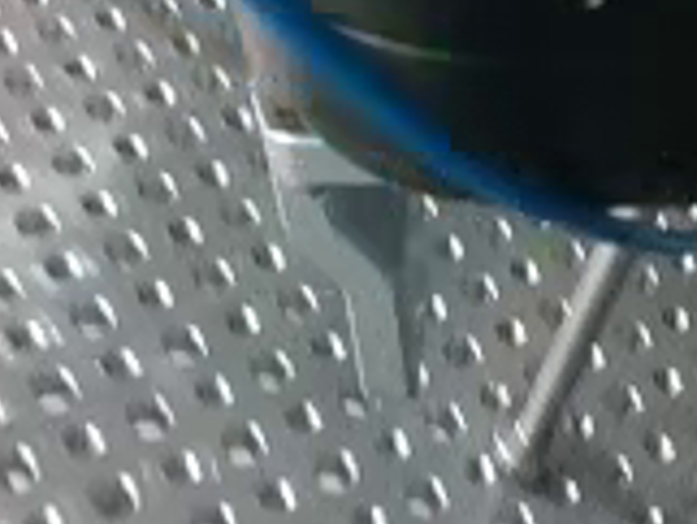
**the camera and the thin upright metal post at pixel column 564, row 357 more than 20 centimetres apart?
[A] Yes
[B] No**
A

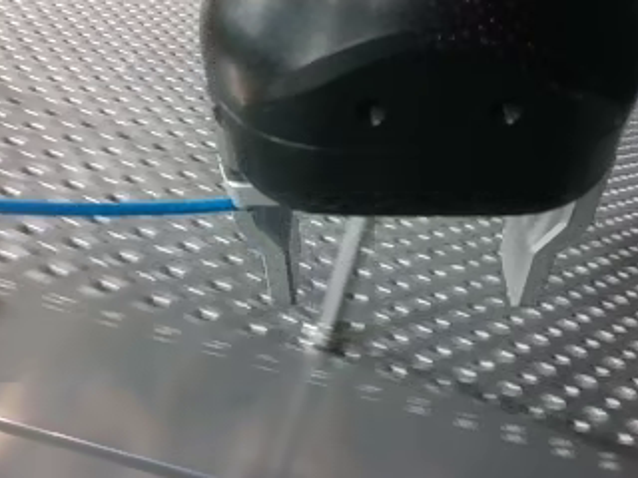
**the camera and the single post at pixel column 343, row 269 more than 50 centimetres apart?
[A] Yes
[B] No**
B

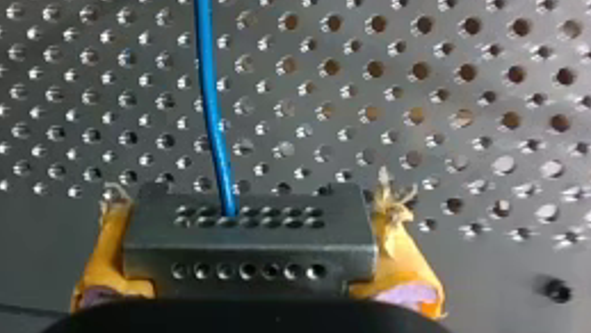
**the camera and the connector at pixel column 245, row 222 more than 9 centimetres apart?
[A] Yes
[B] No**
A

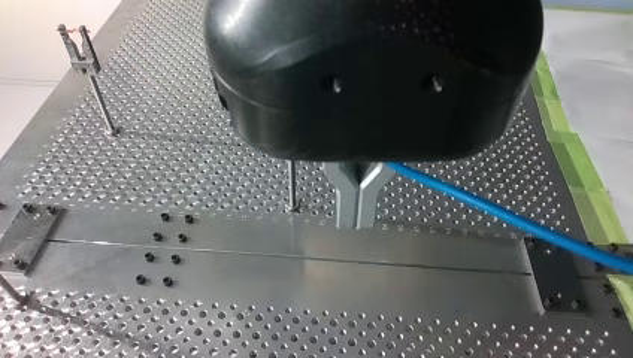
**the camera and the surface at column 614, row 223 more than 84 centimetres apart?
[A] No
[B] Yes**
A

